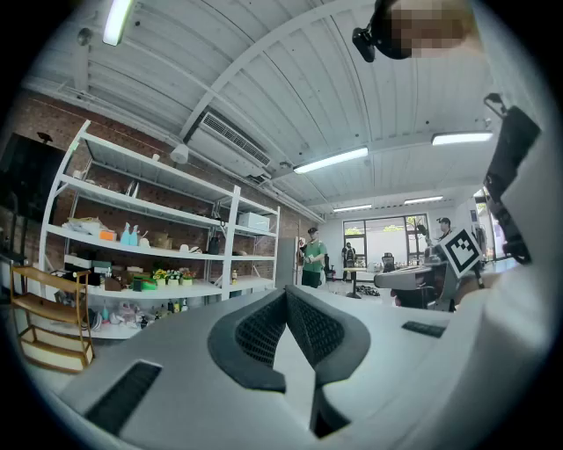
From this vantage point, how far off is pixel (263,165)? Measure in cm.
220.4 centimetres
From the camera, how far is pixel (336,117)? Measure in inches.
58.0 inches
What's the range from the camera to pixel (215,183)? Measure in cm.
218.1 centimetres
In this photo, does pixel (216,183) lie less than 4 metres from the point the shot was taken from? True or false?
true
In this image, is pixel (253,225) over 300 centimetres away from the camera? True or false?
false
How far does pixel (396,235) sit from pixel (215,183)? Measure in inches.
254.9 inches
